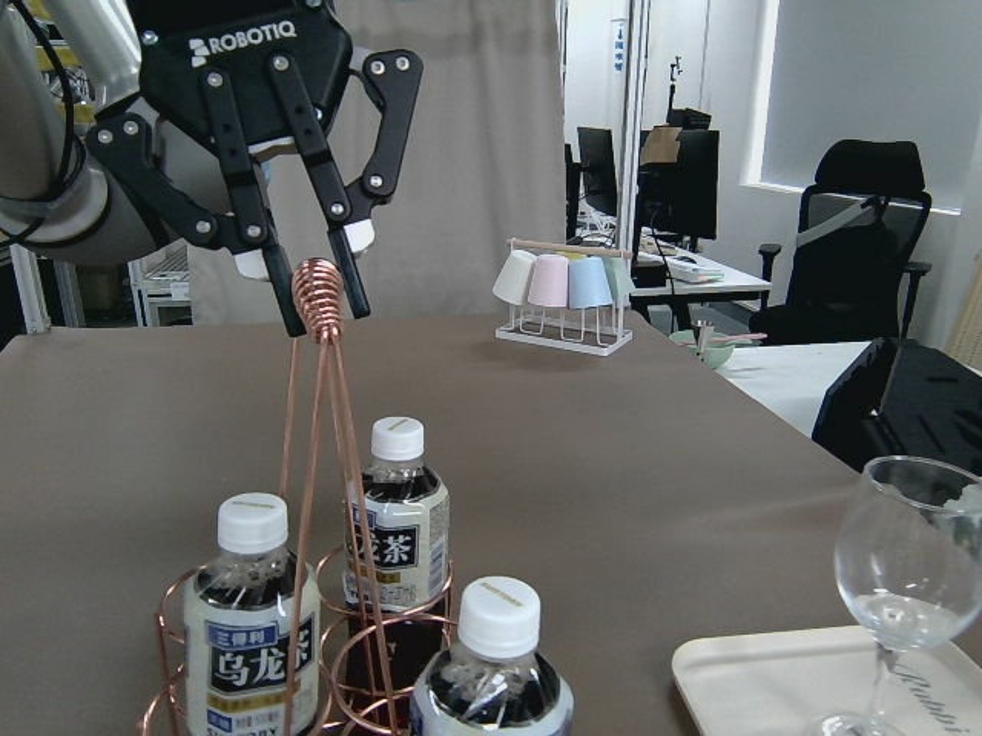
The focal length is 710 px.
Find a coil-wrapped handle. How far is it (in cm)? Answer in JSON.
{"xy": [316, 292], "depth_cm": 28.3}
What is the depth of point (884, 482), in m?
0.414
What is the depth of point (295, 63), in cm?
28.2
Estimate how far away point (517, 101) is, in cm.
194.0
